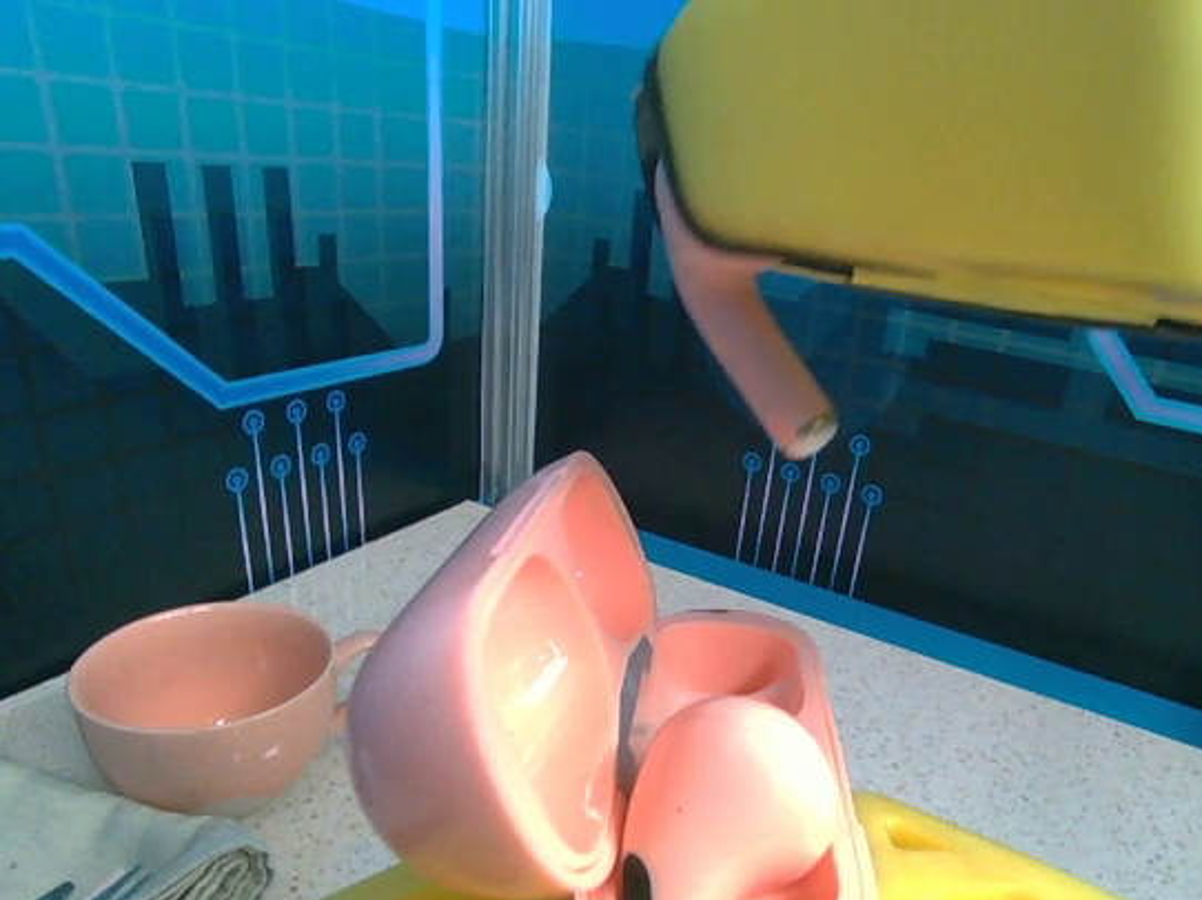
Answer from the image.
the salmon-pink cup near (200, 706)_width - 12.2 centimeters
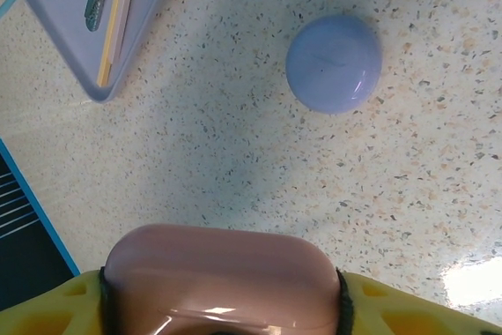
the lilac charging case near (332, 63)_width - 4.8 centimeters
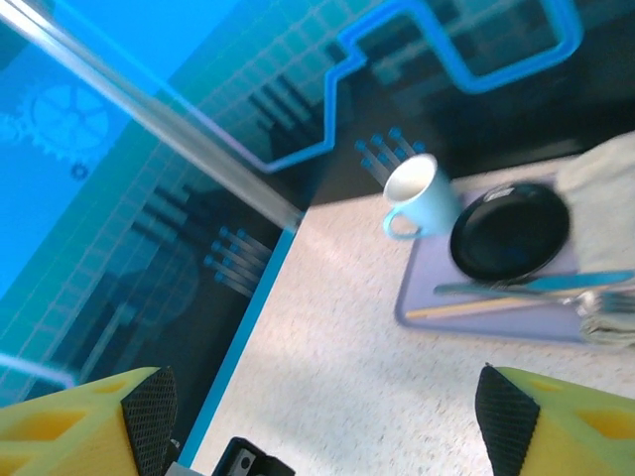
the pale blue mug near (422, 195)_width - 10.3 centimeters
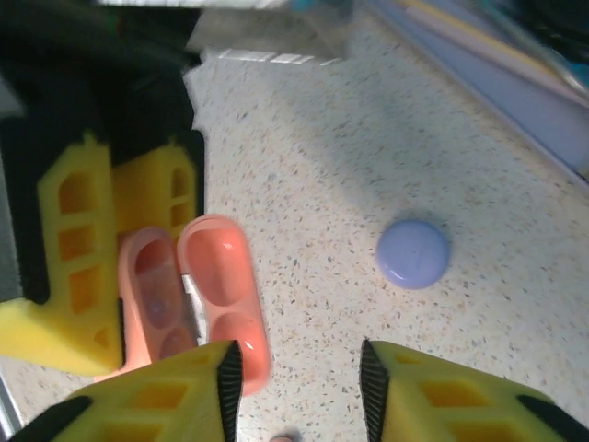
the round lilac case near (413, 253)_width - 4.9 centimeters
